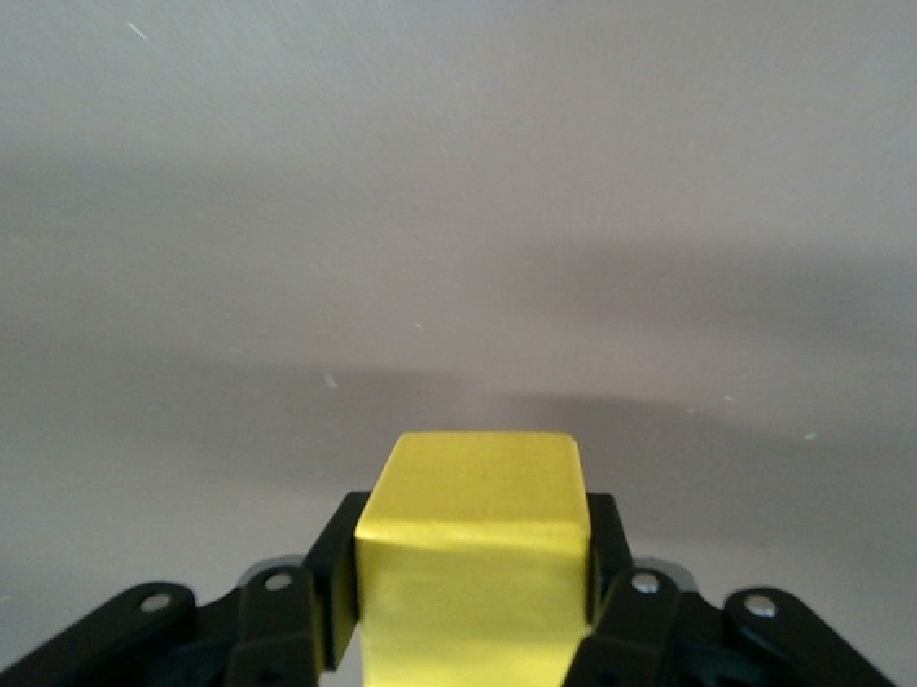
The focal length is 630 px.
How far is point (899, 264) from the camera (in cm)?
23.1
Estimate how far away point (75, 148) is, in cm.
23.3
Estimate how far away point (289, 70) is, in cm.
22.2
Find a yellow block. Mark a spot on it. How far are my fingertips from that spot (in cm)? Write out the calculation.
Where the fingertips would meet: pixel (483, 528), depth ~ 16.4 cm
Yellow block: pixel (473, 533), depth ~ 13.5 cm
Ahead = object depth - fingertip depth = 13.5 - 16.4 = -2.9 cm
Right of the fingertips ~ 0.0 cm
Down from the fingertips ~ -0.9 cm
Straight-line distance = sqrt(ahead**2 + right**2 + down**2) = sqrt((-2.9)**2 + 0.0**2 + (-0.9)**2) = 3.0 cm
